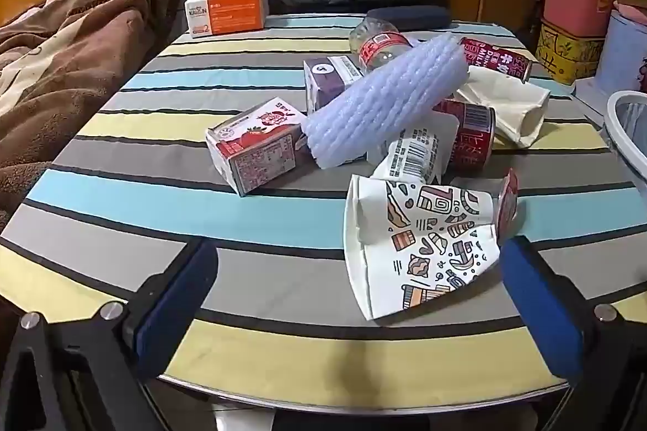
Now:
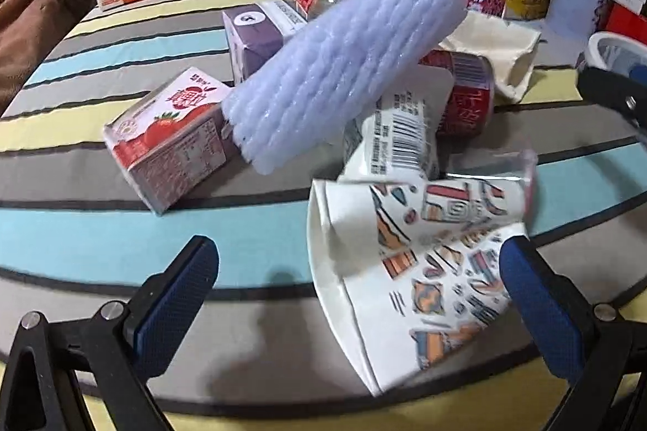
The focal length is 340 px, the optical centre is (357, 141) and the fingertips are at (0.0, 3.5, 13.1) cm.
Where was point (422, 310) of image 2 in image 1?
[413, 273]
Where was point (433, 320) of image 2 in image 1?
[419, 280]
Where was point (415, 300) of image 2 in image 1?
[409, 267]
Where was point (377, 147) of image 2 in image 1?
[395, 160]
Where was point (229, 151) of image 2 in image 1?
[299, 159]
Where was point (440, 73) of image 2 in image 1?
[449, 118]
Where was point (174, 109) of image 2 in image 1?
[262, 125]
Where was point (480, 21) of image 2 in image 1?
[500, 81]
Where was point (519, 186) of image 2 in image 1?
[491, 197]
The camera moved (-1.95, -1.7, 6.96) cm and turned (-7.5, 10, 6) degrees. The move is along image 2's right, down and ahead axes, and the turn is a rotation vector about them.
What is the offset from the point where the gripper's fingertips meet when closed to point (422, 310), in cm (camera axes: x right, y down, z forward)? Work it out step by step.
Match in image 1: (413, 273)
Lens distortion: too large to triangulate
Depth by eye ≈ 11.6 cm
Right of the camera ≈ 2.5 cm
Down from the camera ≈ 6.4 cm
Offset = (right, down, depth) − fingertips = (2.5, 6.4, 11.6) − (0.0, 3.5, 13.1) = (2.5, 2.9, -1.5) cm
If I closed now, would that point be between the fingertips? no
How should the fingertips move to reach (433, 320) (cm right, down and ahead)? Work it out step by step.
Match in image 1: (419, 280)
Lens distortion: too large to triangulate
Depth by eye ≈ 11.2 cm
Right of the camera ≈ 2.8 cm
Down from the camera ≈ 6.7 cm
Offset = (right, down, depth) − fingertips = (2.8, 6.7, 11.2) − (0.0, 3.5, 13.1) = (2.8, 3.2, -1.9) cm
If I closed now, would that point be between the fingertips? no
